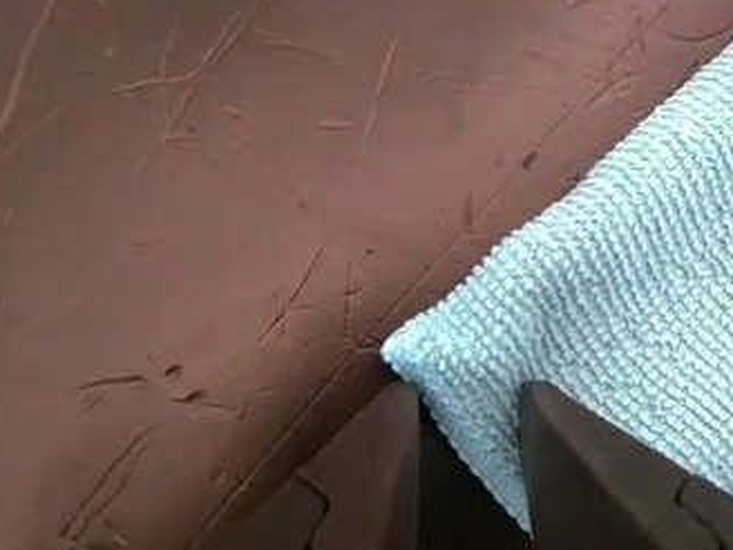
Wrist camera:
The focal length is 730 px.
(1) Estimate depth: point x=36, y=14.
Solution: It's roughly 11.3 centimetres from the lens.
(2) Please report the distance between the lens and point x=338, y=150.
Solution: 10.9 centimetres.
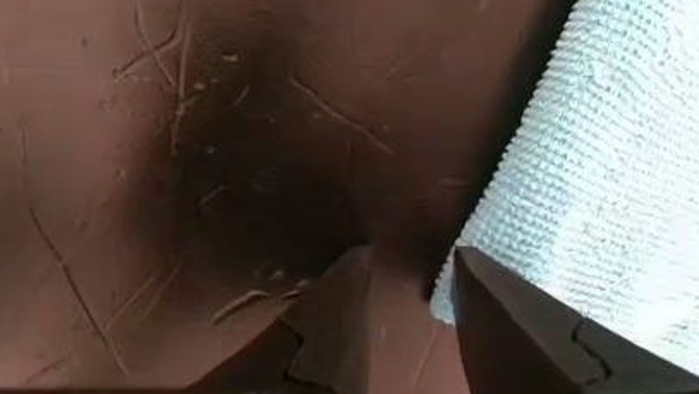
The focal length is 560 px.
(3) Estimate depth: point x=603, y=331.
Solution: It's roughly 7.0 centimetres from the lens.
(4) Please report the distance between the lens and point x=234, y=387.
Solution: 5.9 centimetres.
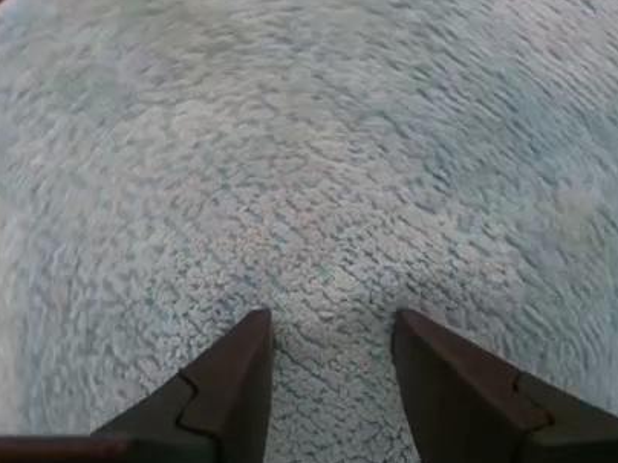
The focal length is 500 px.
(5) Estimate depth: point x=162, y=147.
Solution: It's roughly 11.9 centimetres from the lens.
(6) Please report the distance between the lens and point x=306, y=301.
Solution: 11.1 centimetres.
